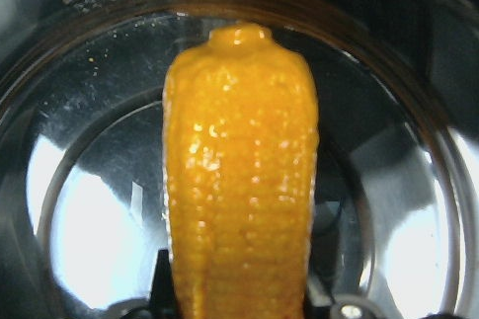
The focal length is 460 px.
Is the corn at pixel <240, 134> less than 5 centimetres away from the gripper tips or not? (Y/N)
N
